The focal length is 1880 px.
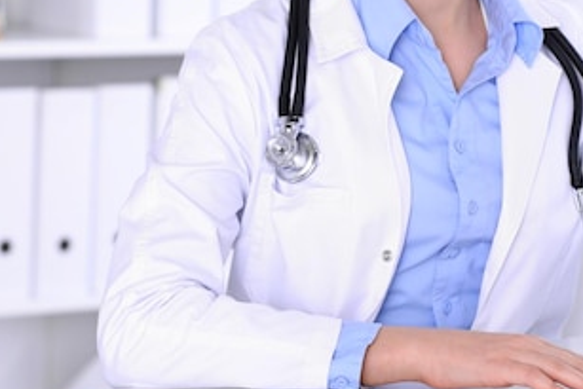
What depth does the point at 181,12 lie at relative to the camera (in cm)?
311

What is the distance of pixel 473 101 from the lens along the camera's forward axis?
2.05m

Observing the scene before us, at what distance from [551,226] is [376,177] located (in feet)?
0.76

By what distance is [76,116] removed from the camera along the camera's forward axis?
308cm

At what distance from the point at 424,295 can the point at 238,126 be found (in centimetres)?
29

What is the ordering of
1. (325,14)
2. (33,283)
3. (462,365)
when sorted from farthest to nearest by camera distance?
(33,283), (325,14), (462,365)

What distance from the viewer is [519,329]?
208 centimetres

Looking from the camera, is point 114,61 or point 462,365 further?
point 114,61

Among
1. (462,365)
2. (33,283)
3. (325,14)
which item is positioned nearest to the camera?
(462,365)

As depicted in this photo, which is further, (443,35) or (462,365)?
(443,35)

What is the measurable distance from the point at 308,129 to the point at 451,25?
25 centimetres

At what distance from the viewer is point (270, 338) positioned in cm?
174

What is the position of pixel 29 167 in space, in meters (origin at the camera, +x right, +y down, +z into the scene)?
(-0.42, -0.04, 3.07)

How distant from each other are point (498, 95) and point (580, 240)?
21cm

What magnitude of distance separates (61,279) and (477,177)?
4.13ft

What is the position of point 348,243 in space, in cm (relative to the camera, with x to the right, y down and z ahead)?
(6, 5, 195)

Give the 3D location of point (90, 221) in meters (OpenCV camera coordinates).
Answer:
(-0.33, 0.04, 3.12)

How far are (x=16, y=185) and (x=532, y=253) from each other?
1242 millimetres

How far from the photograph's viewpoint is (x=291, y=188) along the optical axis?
1.94m

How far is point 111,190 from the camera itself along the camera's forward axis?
10.2 feet

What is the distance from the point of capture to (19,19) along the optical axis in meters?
3.29

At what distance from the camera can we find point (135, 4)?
3.08 meters

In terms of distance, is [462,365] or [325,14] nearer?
[462,365]
